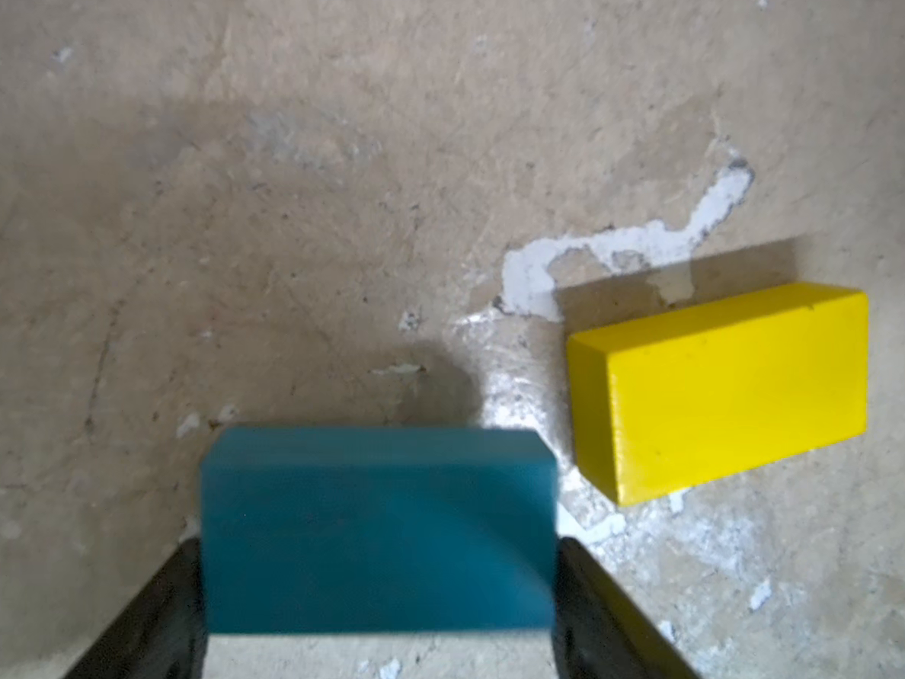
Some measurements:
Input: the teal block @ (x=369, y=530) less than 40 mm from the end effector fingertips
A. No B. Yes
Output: B.
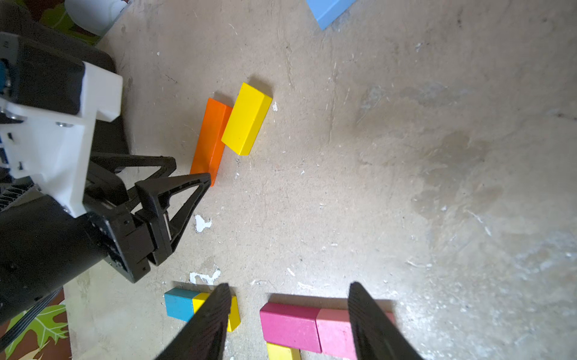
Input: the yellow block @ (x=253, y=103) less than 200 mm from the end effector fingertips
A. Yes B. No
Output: A.
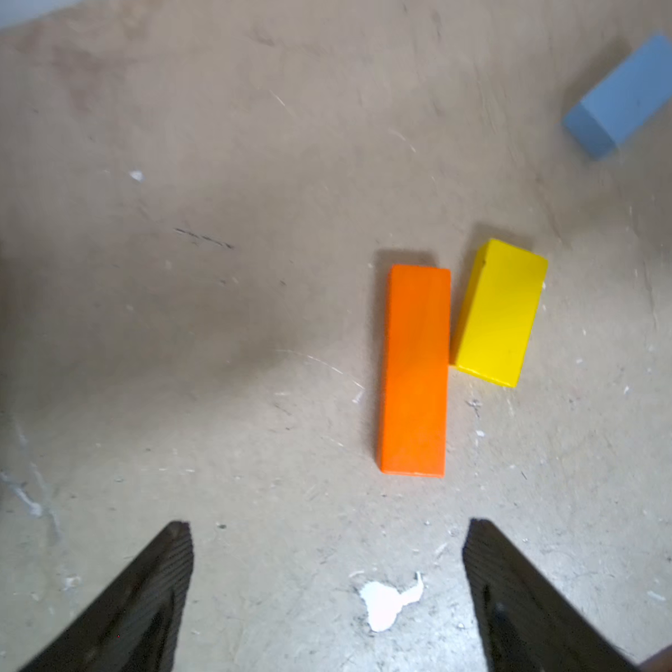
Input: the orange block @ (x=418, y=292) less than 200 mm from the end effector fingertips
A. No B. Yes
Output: B.
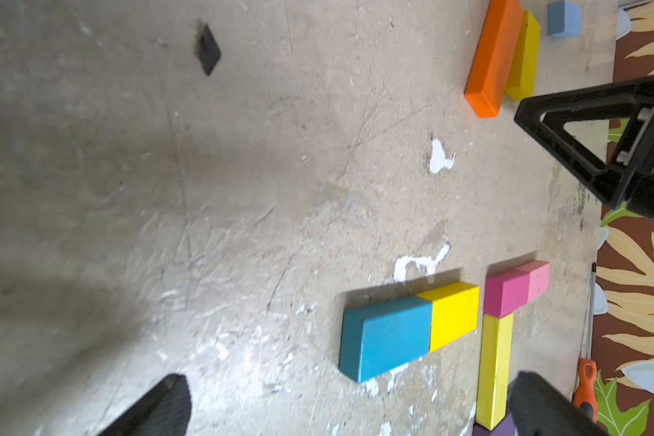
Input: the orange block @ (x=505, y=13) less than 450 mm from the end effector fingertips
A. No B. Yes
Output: B.
